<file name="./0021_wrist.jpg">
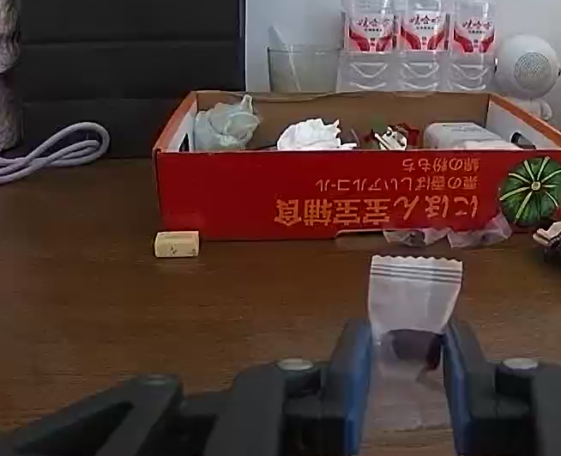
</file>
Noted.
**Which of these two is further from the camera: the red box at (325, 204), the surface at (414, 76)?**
surface at (414, 76)

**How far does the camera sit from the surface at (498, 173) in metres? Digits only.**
0.461

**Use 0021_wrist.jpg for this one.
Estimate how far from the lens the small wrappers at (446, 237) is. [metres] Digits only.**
0.474

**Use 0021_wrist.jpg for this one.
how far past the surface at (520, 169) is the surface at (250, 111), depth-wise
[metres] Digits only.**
0.175

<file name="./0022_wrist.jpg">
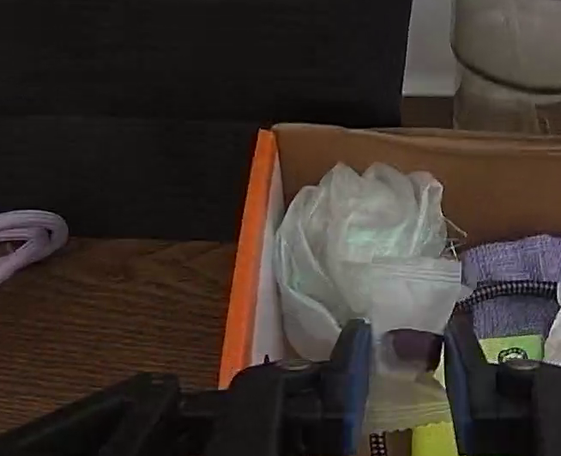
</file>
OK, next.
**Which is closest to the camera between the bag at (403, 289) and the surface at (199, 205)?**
bag at (403, 289)

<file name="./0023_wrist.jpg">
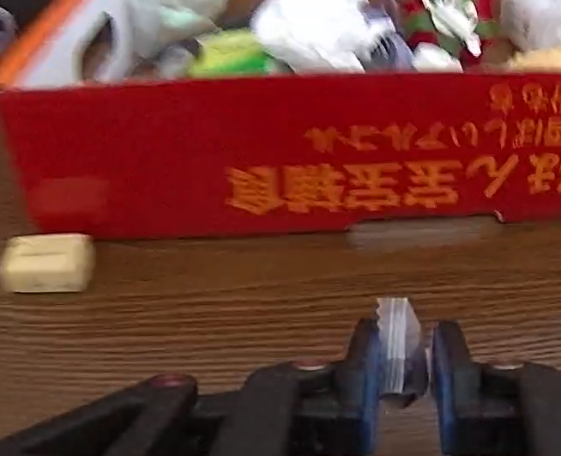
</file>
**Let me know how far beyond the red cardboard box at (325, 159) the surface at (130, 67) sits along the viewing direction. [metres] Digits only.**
0.139

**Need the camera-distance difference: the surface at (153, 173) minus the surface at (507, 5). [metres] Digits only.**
-0.140

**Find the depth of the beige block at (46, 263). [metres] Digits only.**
0.229

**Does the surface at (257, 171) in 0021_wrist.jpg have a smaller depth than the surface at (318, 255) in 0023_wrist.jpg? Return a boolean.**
false

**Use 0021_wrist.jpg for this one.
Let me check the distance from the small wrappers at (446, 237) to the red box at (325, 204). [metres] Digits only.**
0.096

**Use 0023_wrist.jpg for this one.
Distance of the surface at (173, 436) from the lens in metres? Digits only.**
0.089

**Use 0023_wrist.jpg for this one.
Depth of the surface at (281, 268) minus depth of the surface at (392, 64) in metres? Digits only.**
-0.090

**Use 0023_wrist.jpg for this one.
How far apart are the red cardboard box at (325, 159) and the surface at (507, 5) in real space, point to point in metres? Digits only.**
0.224

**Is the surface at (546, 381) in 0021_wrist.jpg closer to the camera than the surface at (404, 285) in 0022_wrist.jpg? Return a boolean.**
true

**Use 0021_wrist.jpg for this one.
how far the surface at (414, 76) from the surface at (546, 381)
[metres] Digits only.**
0.667

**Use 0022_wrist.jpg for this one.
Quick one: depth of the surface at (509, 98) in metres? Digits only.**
0.278

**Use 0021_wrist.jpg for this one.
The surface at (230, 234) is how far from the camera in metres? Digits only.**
0.478

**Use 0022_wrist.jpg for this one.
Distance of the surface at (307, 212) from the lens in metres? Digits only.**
0.228

